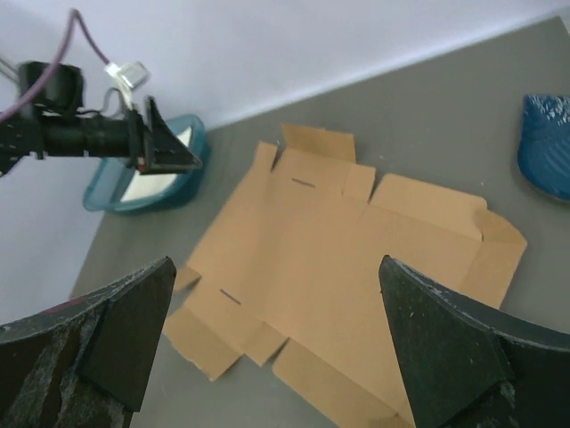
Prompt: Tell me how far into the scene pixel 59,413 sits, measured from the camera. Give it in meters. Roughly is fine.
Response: 0.07 meters

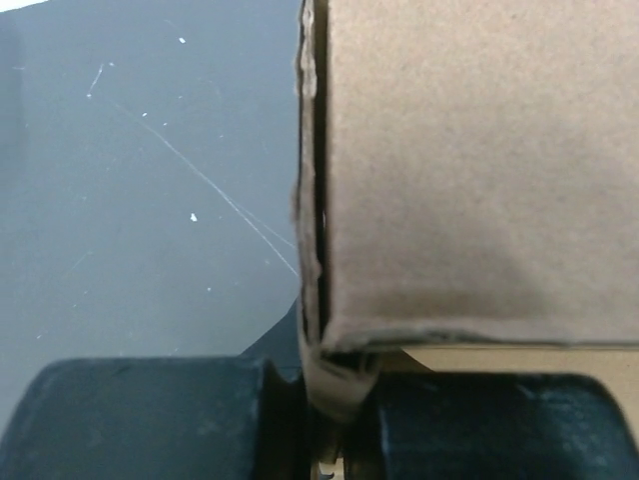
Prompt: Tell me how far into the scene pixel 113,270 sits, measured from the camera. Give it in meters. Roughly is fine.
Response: 0.23 meters

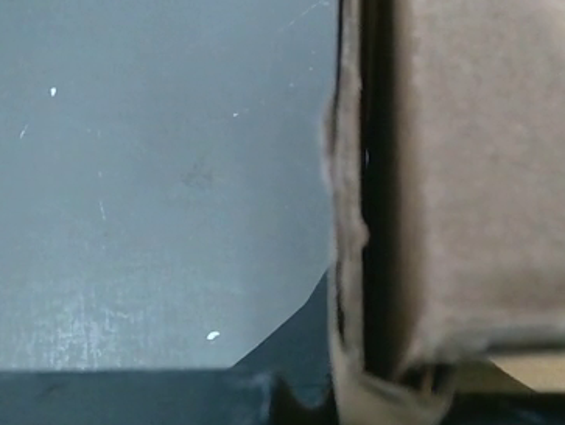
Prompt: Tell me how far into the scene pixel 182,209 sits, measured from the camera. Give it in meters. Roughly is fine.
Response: 0.22 meters

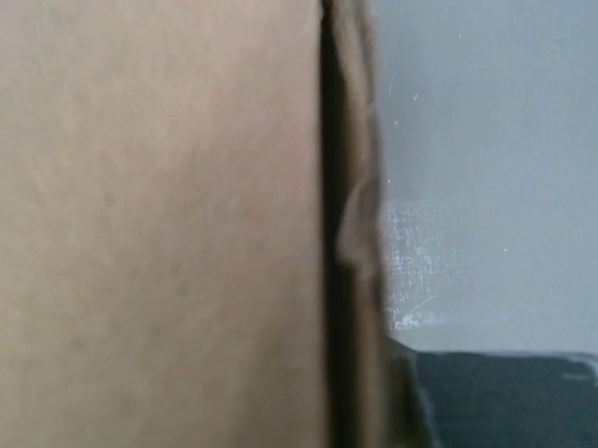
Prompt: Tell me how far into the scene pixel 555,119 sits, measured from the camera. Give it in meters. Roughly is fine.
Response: 0.21 meters

